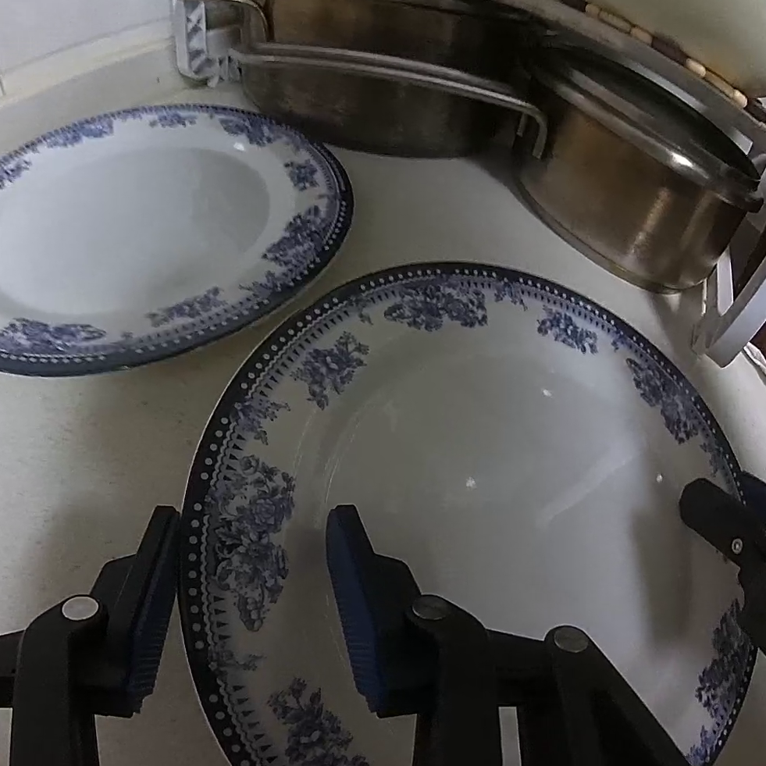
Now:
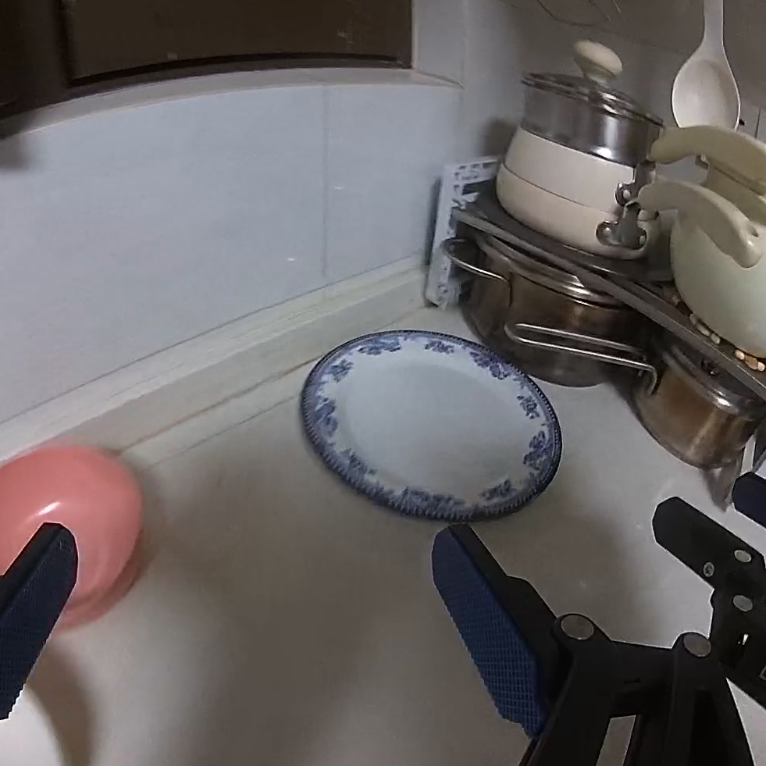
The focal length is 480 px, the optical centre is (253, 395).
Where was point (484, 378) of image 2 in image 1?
[234, 148]
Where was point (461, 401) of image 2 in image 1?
[186, 183]
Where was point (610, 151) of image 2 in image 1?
out of view
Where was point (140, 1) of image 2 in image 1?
out of view
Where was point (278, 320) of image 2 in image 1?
out of view
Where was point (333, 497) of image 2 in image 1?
out of view
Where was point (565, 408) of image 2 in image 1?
[382, 182]
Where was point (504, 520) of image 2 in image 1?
[200, 364]
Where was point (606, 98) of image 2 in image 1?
out of view
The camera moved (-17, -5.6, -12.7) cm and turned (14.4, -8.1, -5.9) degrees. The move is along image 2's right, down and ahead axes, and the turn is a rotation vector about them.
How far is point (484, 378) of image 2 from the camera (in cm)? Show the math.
In image 1: (234, 148)
Lens distortion: too large to triangulate
Depth ~ 39.6 cm
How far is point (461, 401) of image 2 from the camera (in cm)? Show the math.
In image 1: (186, 183)
Lens distortion: too large to triangulate
Depth ~ 38.3 cm
